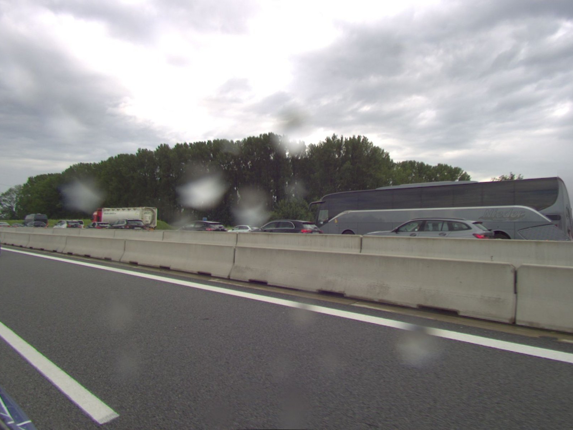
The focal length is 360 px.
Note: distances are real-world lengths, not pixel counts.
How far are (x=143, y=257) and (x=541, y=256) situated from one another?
11.3 m

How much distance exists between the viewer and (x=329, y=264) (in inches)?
279

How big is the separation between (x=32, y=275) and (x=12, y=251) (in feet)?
38.1

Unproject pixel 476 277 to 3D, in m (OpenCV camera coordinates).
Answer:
(2.85, 0.92, 5.45)

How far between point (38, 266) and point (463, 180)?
1916 cm

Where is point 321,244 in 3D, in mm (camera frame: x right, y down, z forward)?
(1222, 999, 12624)

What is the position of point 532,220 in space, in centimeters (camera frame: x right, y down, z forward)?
(1125, 25, 1660)

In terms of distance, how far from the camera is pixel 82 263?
41.5ft

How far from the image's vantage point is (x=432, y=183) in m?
19.7

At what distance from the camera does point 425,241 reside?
33.8 feet

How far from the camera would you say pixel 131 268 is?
11424 millimetres

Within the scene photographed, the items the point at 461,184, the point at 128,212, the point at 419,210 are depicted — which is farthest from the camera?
the point at 128,212

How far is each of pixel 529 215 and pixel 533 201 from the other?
0.63 metres

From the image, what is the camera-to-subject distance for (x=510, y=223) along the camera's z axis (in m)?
17.1

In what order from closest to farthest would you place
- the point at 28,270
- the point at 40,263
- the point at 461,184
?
the point at 28,270 → the point at 40,263 → the point at 461,184

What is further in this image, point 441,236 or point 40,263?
point 40,263

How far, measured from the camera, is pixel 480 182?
18108mm

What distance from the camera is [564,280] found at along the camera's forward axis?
189 inches

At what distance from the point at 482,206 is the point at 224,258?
14.3 metres

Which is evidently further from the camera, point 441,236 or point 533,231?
point 533,231

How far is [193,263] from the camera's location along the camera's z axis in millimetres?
9948

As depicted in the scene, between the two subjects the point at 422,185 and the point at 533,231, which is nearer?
the point at 533,231

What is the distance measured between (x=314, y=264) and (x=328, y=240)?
515 centimetres
